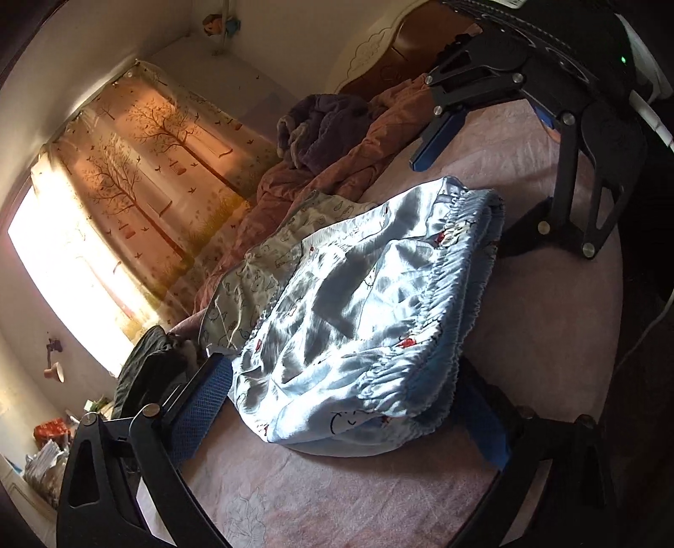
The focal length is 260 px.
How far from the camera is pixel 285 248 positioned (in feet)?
1.841

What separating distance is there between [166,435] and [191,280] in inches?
57.60

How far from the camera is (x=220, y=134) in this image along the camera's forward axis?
136.2 cm

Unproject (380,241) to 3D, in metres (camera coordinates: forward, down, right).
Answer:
(0.219, -0.034, 0.039)

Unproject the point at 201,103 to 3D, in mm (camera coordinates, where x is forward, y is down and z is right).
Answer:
(1292, -1230, -930)

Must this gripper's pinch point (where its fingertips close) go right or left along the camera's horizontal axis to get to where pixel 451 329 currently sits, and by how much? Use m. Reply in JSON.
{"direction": "right", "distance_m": 0.045}

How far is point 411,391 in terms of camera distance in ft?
0.261

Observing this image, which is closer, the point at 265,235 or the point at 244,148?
the point at 265,235

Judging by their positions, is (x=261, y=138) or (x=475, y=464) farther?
(x=261, y=138)

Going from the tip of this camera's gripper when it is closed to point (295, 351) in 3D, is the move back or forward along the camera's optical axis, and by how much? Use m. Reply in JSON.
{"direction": "forward", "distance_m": 0.076}

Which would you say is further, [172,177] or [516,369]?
[172,177]

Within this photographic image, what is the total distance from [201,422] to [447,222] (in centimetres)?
14.9

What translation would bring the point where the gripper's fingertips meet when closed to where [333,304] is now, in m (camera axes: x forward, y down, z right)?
(0.080, -0.016, -0.001)

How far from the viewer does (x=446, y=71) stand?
0.119 m

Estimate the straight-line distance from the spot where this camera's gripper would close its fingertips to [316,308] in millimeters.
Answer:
84

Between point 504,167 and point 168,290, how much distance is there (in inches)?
59.36

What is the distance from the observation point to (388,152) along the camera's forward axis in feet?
1.956

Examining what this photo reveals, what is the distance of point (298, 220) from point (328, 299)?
1.486 feet

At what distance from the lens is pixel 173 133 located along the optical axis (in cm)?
122.7

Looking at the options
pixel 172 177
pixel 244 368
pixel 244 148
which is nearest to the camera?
pixel 244 368

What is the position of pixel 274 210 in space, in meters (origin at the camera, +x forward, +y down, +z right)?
(0.958, -0.274, -0.236)

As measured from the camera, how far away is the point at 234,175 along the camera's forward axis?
1408mm

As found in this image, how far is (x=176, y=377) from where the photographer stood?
32.8 cm

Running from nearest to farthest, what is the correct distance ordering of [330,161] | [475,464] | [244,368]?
1. [475,464]
2. [244,368]
3. [330,161]

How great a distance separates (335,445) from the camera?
0.113 m

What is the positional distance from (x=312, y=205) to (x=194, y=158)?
3.884ft

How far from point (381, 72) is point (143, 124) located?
1.484m
